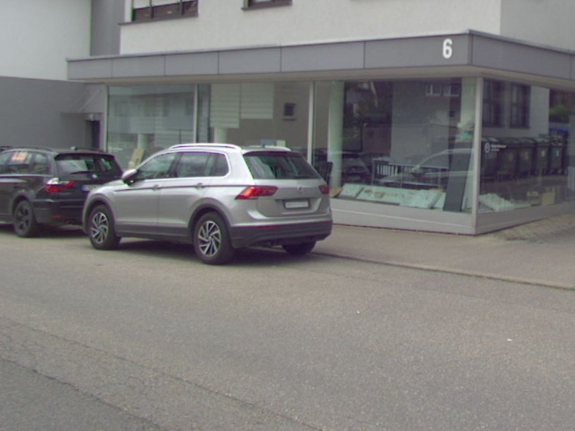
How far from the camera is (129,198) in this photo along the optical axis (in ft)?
36.7

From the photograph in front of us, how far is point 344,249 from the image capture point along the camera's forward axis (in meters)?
11.1

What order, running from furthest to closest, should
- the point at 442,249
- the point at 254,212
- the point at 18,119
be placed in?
the point at 18,119 > the point at 442,249 > the point at 254,212

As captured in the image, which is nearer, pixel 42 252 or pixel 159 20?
pixel 42 252

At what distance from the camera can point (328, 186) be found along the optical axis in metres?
10.5

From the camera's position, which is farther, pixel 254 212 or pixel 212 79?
pixel 212 79

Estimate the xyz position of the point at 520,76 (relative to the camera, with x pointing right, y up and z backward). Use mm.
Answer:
(4267, 2456, -12354)

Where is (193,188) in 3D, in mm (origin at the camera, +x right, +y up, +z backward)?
(-1257, 378, -10301)

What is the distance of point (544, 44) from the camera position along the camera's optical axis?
41.0 ft

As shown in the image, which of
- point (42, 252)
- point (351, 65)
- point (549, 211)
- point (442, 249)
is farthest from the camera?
point (549, 211)

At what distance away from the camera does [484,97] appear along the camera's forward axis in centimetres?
1166

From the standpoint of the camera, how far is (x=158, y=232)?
10.8m

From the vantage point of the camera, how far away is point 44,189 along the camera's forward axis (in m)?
13.7

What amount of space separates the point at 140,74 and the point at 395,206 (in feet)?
25.5

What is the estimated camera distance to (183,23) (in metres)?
18.7

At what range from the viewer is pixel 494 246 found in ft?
35.6

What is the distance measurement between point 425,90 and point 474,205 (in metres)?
2.32

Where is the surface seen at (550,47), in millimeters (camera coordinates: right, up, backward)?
(4752, 2936, -12074)

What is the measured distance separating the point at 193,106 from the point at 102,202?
6896mm

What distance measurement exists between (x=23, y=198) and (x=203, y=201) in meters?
5.70

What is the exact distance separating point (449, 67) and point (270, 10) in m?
6.14

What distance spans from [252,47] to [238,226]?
19.6 feet

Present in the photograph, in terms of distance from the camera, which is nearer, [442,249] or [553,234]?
[442,249]
